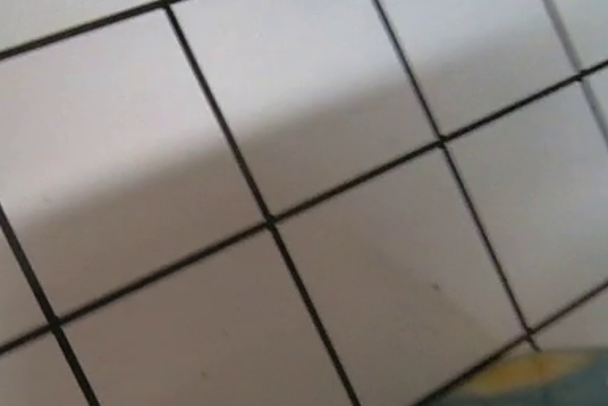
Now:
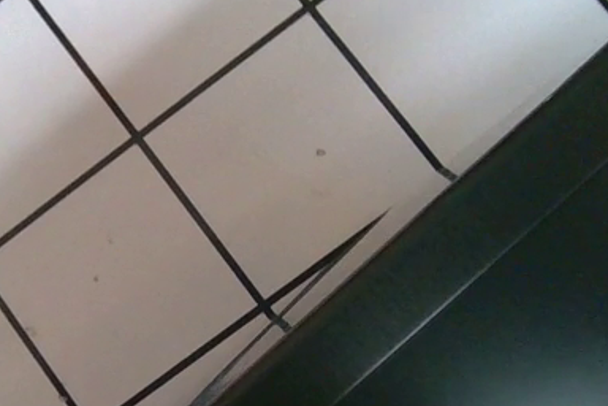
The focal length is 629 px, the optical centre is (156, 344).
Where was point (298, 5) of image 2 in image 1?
[433, 137]
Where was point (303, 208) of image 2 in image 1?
[415, 340]
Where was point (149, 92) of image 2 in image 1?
[287, 175]
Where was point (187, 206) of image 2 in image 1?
[310, 313]
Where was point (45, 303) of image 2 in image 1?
[138, 394]
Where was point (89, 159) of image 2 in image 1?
[214, 232]
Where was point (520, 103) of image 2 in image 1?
[585, 285]
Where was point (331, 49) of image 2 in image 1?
[455, 189]
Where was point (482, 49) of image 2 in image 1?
[564, 229]
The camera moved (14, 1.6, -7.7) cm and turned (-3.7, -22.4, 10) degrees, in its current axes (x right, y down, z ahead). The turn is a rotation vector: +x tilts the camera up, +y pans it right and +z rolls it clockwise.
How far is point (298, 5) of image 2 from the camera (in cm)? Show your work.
Match in image 1: (433, 137)
Lens distortion: small
Without the rotation = (433, 137) rotated by (3.7, 22.4, -10) degrees = (760, -69)
Disparity in x = 760 - 298 = 462 px
Pixels from centre = 760 - 156 = 604 px
Depth = (focal length * move right - pixels from centre * move ahead) / disparity = (629 * 14 - 604 * (-7.7)) / 462 = (8806 - (-4650.8)) / 462 = 13456.8 / 462 = 29.1 cm
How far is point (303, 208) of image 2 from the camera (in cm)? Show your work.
Match in image 1: (415, 340)
Lens distortion: small
Without the rotation = (415, 340) rotated by (3.7, 22.4, -10) degrees = (771, 207)
Disparity in x = 771 - 303 = 468 px
Pixels from centre = 771 - 156 = 615 px
Depth = (focal length * move right - pixels from centre * move ahead) / disparity = (629 * 14 - 615 * (-7.7)) / 468 = (8806 - (-4735.5)) / 468 = 13541.5 / 468 = 28.9 cm
